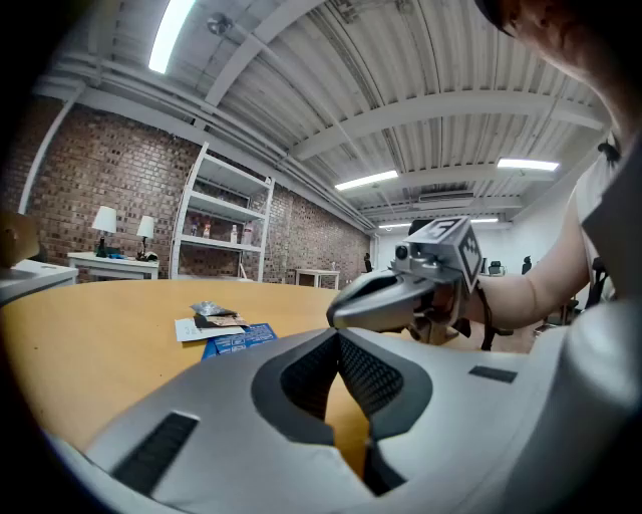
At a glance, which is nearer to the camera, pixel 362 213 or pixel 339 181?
pixel 339 181

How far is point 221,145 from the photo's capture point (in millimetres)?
1649

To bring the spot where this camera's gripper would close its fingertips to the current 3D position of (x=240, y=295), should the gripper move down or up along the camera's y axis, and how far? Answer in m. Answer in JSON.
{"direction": "down", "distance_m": 0.090}

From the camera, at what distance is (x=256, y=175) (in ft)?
7.21

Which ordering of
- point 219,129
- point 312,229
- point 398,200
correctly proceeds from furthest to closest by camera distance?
point 398,200 > point 312,229 > point 219,129

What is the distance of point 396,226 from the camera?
4.72 metres

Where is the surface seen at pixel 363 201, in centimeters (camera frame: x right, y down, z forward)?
(102.0, -153.9, 446.5)

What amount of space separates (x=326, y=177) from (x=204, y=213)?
2492 mm

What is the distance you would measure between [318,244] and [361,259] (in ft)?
7.66

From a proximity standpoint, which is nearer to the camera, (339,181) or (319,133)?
(319,133)

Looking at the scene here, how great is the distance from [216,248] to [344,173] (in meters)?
2.83

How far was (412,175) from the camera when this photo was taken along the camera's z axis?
9.100ft

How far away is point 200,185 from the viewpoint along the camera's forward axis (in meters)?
1.50

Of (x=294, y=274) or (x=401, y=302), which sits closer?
(x=401, y=302)

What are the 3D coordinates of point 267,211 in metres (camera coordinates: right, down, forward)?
(-0.780, -0.500, 1.773)

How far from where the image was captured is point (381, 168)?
9.261ft

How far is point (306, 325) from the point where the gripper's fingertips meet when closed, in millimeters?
206

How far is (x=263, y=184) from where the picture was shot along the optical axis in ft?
5.62

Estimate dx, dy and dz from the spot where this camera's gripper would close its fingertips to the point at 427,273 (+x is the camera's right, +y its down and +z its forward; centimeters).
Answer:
(9.2, -3.1, 3.0)

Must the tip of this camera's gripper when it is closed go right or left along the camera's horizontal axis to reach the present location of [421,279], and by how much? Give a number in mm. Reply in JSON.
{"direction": "right", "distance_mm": 85}

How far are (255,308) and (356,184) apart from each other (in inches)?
103.27

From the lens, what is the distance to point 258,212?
88.89 inches

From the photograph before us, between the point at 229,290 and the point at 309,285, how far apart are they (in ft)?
8.79

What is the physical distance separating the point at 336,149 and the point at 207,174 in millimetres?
2039

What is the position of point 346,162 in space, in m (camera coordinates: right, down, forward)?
(0.318, -1.751, 2.716)

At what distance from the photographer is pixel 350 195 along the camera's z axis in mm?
3608

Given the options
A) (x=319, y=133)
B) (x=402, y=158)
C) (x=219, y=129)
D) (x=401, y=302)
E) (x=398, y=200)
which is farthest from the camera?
(x=398, y=200)
